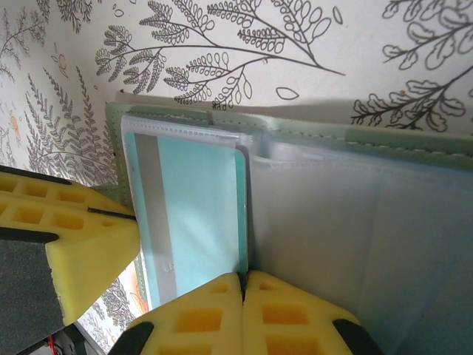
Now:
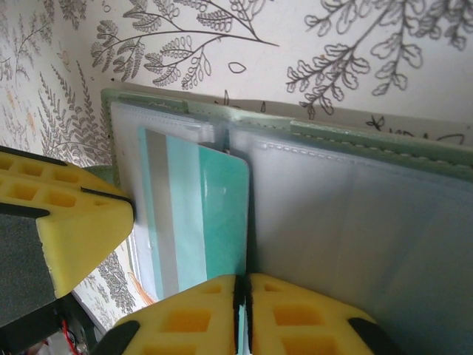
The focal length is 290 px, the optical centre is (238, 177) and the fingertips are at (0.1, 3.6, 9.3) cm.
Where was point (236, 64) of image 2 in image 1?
[287, 90]
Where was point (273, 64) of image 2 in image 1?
[335, 94]
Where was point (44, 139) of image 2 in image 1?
[31, 145]
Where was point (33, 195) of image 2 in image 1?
[40, 218]
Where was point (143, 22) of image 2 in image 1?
[165, 32]
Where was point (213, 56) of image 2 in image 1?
[256, 78]
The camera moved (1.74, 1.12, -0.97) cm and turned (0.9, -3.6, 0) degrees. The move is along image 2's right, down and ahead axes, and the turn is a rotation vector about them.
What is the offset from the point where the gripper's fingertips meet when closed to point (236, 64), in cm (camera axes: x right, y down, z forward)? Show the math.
Match in image 1: (287, 90)
Lens distortion: small
Without the rotation = (287, 90) rotated by (-0.9, 3.6, 0) degrees = (306, 94)
Disparity in x = 306 - 236 = 70 px
Pixels from centre = 306 - 238 = 68 px
Depth = (focal length · move right - pixels from centre · move ahead) / disparity = (290 · 1.74 - 68 · (-0.97)) / 70 = (504.6 - (-65.96)) / 70 = 570.56 / 70 = 8.2 cm
Right of the camera = (x - centre x) · depth / focal length = (236 - 238) · 8.2 / 290 = -0.1 cm
Down from the camera = (y - centre y) · depth / focal length = (64 - 177) · 8.2 / 290 = -3.2 cm
Offset = (right, down, depth) - fingertips = (-0.1, -3.2, 8.2) - (0.1, 3.6, 9.3) = (-0.2, -6.8, -1.1) cm
Would the fingertips close on that exact spot? no
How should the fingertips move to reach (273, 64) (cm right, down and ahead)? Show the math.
Match in image 1: (335, 94)
Lens distortion: small
Without the rotation = (335, 94) rotated by (-0.9, 3.6, 0) degrees = (355, 97)
Disparity in x = 355 - 273 = 82 px
Pixels from centre = 355 - 238 = 117 px
Depth = (focal length · move right - pixels from centre · move ahead) / disparity = (290 · 1.74 - 117 · (-0.97)) / 82 = (504.6 - (-113.49)) / 82 = 618.09 / 82 = 7.5 cm
Right of the camera = (x - centre x) · depth / focal length = (273 - 238) · 7.5 / 290 = 0.9 cm
Down from the camera = (y - centre y) · depth / focal length = (64 - 177) · 7.5 / 290 = -2.9 cm
Offset = (right, down, depth) - fingertips = (0.9, -2.9, 7.5) - (0.1, 3.6, 9.3) = (0.8, -6.5, -1.8) cm
Would the fingertips close on that exact spot? no
